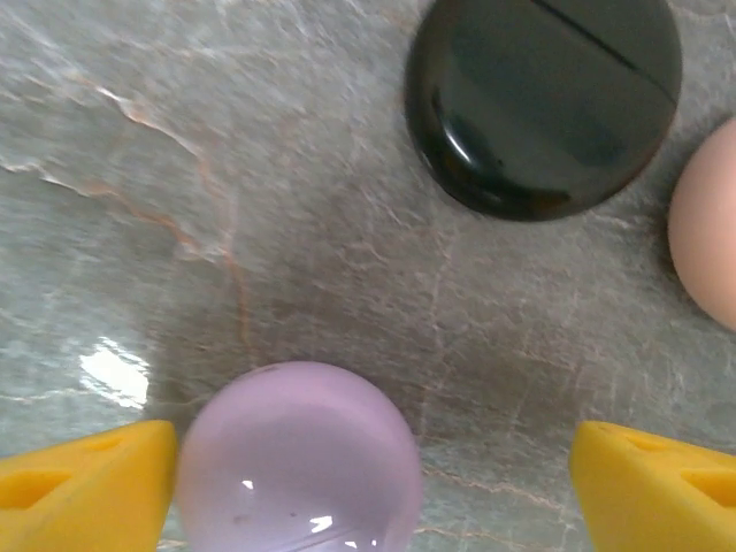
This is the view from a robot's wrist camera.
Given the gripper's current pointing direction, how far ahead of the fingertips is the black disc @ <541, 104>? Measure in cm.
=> 1.1 centimetres
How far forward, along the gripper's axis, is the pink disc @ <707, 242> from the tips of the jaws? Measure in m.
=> 0.010 metres
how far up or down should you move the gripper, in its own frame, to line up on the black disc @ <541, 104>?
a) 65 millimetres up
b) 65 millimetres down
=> a
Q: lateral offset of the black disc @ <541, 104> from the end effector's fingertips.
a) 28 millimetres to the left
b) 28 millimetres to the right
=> b
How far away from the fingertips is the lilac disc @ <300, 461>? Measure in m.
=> 0.017 metres
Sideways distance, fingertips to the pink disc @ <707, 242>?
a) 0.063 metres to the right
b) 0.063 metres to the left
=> a
